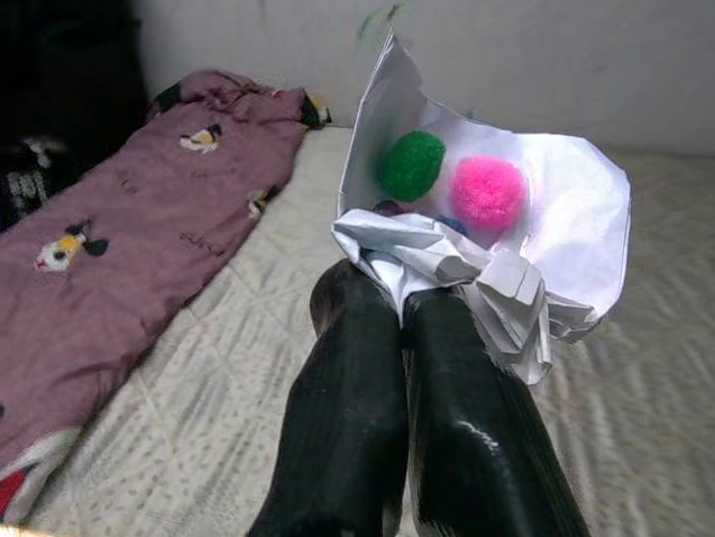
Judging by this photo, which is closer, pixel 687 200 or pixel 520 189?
pixel 520 189

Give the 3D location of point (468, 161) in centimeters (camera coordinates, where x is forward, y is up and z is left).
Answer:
(13.2, 3.1, -3.2)

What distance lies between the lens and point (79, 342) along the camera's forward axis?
58.6 cm

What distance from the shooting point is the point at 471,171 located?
0.127m

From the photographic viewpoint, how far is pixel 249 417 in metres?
0.536

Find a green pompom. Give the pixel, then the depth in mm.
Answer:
[411,163], 116 mm

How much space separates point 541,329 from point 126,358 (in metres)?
0.588

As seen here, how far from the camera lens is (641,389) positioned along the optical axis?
57.9 cm

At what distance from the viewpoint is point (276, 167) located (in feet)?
3.331

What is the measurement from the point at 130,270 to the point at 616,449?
2.312 ft

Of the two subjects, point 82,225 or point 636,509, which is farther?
point 82,225

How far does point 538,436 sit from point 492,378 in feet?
0.033

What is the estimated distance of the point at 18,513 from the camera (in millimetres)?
428

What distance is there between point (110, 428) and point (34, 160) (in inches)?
37.08

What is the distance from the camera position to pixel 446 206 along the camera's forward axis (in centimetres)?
12.4

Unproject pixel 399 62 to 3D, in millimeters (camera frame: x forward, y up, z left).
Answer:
(110, 50, -10)

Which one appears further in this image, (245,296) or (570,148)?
(245,296)

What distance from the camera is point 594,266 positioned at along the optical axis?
0.115 meters

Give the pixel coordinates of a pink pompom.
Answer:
(487, 192)

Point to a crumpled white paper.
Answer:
[503, 239]
